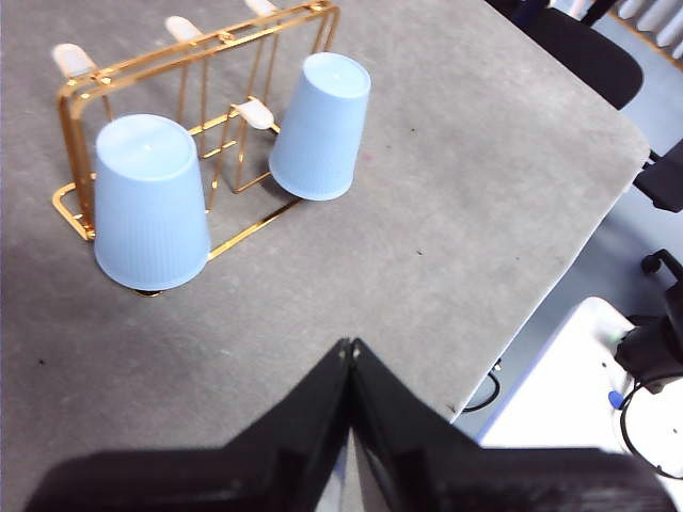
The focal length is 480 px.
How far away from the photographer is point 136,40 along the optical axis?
543 millimetres

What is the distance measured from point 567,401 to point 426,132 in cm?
34.9

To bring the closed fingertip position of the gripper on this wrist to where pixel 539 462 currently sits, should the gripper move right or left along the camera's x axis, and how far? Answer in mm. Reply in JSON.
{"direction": "right", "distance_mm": 22}

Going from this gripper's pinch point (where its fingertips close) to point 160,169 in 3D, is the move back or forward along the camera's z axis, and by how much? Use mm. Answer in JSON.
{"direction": "forward", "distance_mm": 163}

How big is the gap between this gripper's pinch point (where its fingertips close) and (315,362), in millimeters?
291

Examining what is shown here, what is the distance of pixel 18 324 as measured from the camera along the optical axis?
0.361m

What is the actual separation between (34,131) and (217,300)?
234mm

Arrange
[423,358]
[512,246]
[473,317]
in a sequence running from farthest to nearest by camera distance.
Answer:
[512,246], [473,317], [423,358]

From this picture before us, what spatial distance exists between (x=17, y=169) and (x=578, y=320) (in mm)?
568

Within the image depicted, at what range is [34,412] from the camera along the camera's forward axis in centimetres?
33.6

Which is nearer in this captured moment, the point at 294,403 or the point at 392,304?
the point at 294,403

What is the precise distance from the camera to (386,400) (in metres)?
0.094

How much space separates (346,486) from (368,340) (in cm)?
12.2

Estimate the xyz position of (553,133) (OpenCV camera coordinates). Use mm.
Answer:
(291, -175, 694)

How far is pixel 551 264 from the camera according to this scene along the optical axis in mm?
560

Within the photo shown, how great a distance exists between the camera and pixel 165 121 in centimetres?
31.5

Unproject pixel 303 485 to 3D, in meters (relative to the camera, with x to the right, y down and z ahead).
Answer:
(-0.007, 0.034, 0.072)

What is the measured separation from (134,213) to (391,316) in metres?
0.248

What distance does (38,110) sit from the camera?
45.9 cm

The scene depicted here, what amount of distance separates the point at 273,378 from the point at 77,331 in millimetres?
154

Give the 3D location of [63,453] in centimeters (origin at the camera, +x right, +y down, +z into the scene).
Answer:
(-19.3, 13.4, 32.9)

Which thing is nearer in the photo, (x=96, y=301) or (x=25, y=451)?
(x=25, y=451)

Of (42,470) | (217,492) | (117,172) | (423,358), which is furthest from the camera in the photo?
(423,358)

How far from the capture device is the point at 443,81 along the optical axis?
0.680 m

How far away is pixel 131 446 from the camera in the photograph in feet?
1.125

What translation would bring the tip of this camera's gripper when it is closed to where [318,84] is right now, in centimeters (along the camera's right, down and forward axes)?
(-2.4, -15.9, 24.0)
